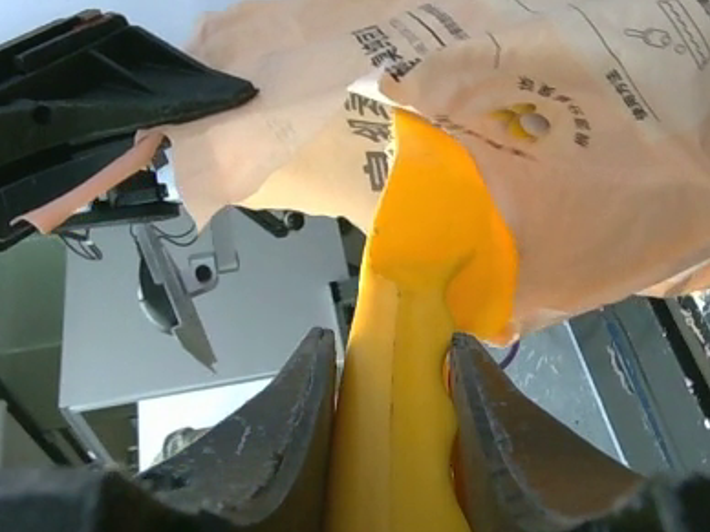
Give me the depth of the spot at pixel (650, 152).
a. 8 inches
b. 1 inch
c. 2 inches
d. 4 inches
a. 8 inches
Give me the depth of the spot at pixel (582, 35).
a. 2 inches
b. 4 inches
c. 17 inches
d. 9 inches
d. 9 inches
Give me the depth of the spot at pixel (538, 244).
a. 8 inches
b. 15 inches
a. 8 inches
Give me the depth of the spot at pixel (48, 48).
a. 6 inches
b. 11 inches
c. 3 inches
d. 1 inch
b. 11 inches
Give me the depth of the spot at pixel (108, 439).
a. 76 inches
b. 108 inches
c. 54 inches
b. 108 inches
Give me the depth of the spot at pixel (370, 368).
a. 9 inches
b. 5 inches
b. 5 inches
Please give distance of the spot at pixel (370, 368) from the spot at pixel (582, 35).
a. 10 inches
b. 16 inches
c. 6 inches
d. 27 inches
c. 6 inches
